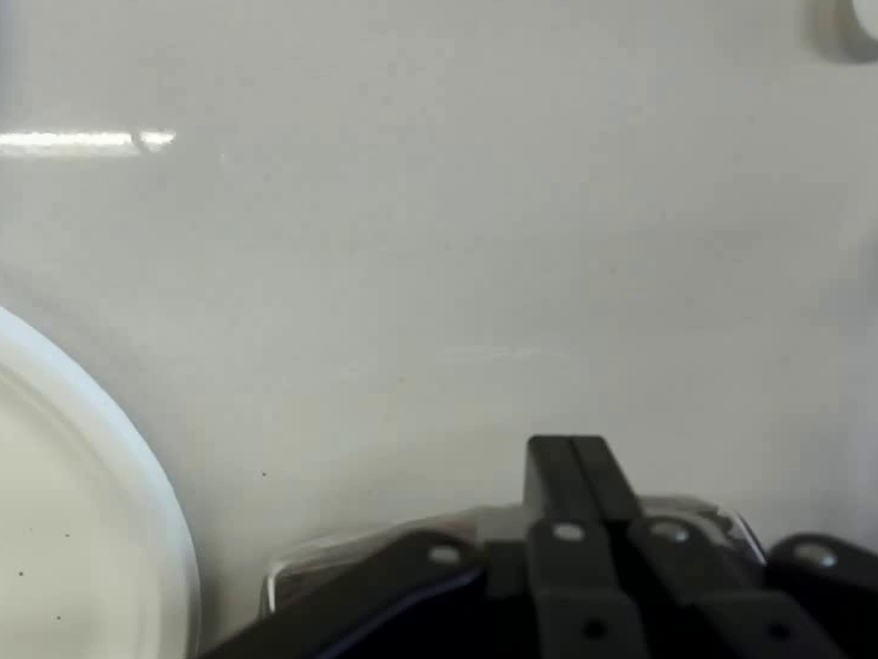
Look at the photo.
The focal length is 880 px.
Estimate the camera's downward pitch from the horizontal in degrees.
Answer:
71
